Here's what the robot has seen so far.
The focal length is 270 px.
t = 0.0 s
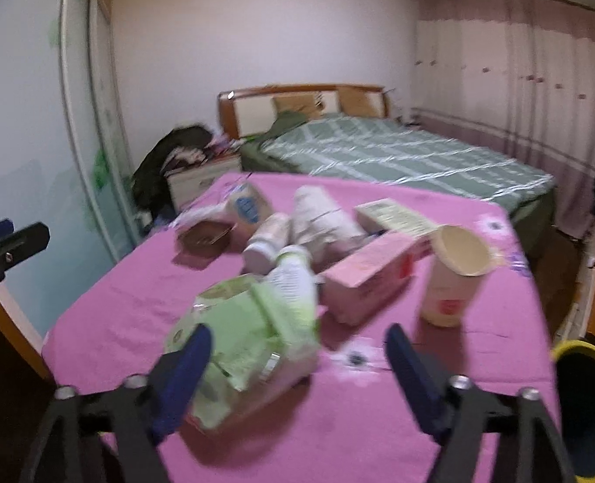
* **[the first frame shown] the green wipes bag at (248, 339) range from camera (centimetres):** 18.1
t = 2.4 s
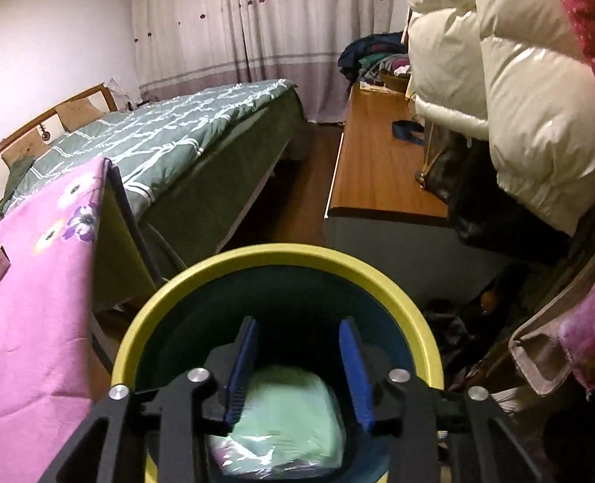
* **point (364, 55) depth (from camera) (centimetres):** 164.3
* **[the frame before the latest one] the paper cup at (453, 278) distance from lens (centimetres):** 19.4
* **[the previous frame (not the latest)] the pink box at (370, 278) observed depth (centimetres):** 24.2
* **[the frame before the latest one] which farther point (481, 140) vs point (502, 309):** point (481, 140)
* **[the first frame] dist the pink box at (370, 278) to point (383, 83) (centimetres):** 336.2
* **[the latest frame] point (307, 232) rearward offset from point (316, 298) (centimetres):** 116.4
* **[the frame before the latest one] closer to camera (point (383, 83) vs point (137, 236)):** point (137, 236)
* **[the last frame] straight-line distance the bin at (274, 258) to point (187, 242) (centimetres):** 62.7
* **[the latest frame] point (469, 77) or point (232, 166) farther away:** point (232, 166)
